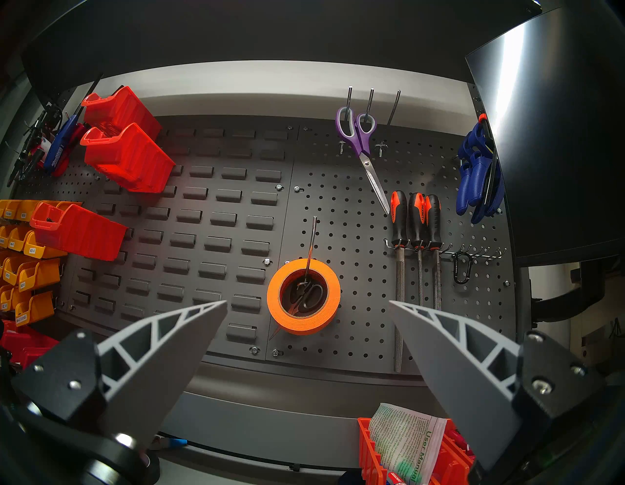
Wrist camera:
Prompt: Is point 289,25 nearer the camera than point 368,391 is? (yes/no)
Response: no

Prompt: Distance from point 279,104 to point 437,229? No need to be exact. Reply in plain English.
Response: Straight line: 568 mm.

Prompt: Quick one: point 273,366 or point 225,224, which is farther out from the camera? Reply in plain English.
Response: Probably point 225,224.

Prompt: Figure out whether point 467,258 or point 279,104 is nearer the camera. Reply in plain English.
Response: Point 467,258, it seems.

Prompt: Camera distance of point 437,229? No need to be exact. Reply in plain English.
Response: Around 410 mm.

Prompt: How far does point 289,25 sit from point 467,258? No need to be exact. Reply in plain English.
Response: Just about 613 mm.

